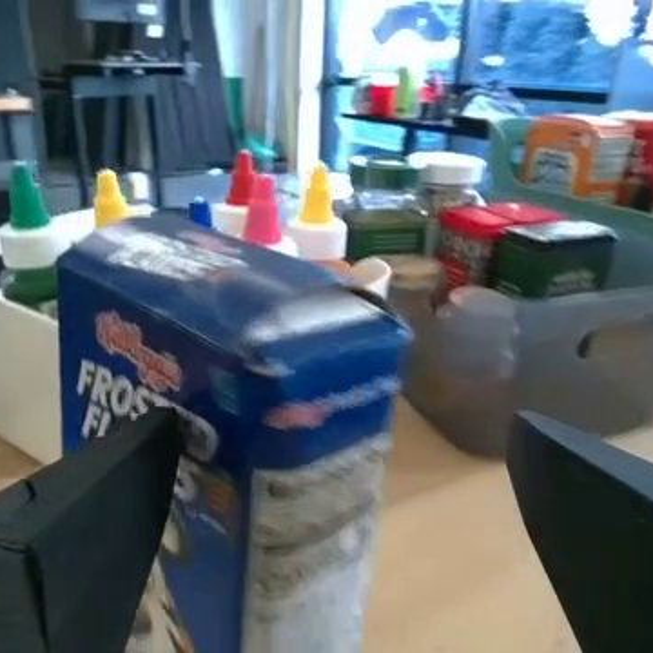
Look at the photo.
Operator: Please give the horizontal and the vertical move that line up the jaws with the small yellow-tipped bottle near (109,205). Tell me briefly.
Robot: The move is 8cm left and 2cm up.
Operator: What vertical offset, in the gripper frame, lies between the blue cereal box near (214,329) and the gripper's approach axis? Tell me briefly.
Robot: Approximately 2cm up.
Operator: how far do the fingers have to go forward to get to the small yellow-tipped bottle near (109,205)
Tell me briefly.
Robot: 13cm ahead.
Operator: What lateral offset separates the blue cereal box near (214,329) from the gripper's fingertips? Tell me briefly.
Robot: About 2cm left.
